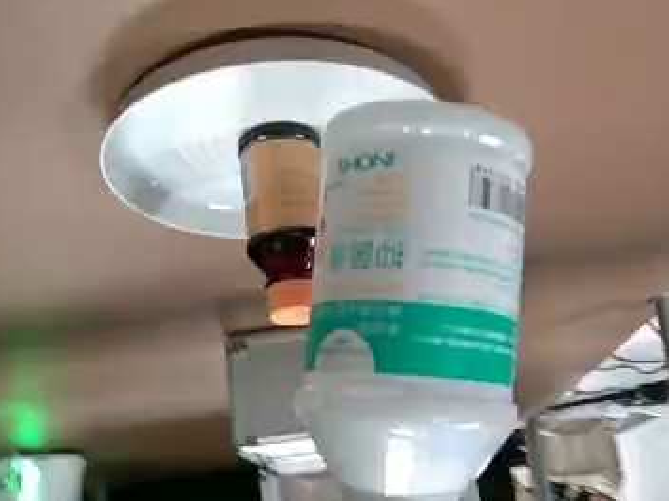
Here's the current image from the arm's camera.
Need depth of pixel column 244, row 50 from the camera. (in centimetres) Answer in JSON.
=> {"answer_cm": 33.1}
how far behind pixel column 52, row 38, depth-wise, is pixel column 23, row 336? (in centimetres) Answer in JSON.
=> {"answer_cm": 36.9}
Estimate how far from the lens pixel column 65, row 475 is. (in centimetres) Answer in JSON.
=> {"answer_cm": 132.4}
